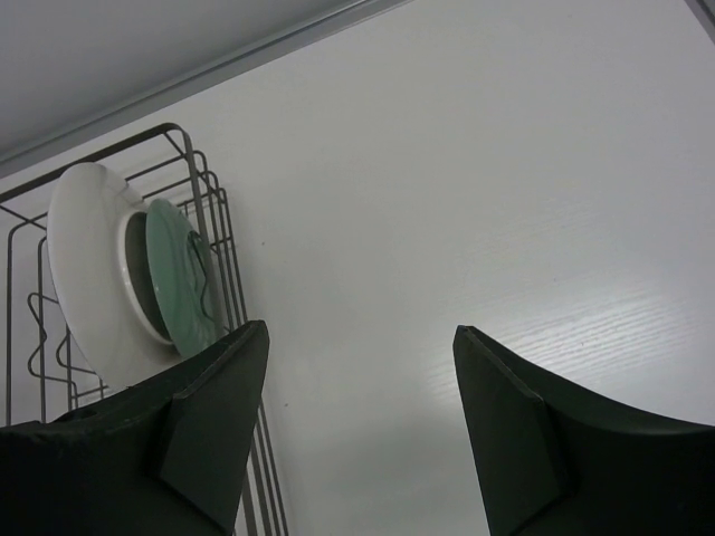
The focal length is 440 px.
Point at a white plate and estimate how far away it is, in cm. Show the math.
Pixel: (95, 265)
Edges: (55, 286), (147, 265)
Span in pixels = sqrt((147 - 55)^2 + (286 - 265)^2) = 94 px
True span ≈ 6.7 cm
Distance from the camera = focal length * true span / span in pixels = 440 * 6.7 / 94 = 31.4 cm
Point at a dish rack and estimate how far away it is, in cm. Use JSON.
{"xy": [50, 380], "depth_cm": 48.2}
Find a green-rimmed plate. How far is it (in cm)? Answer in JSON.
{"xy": [177, 268], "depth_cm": 34.4}
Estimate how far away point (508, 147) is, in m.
0.427
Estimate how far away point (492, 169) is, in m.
0.425
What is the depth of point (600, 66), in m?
0.426
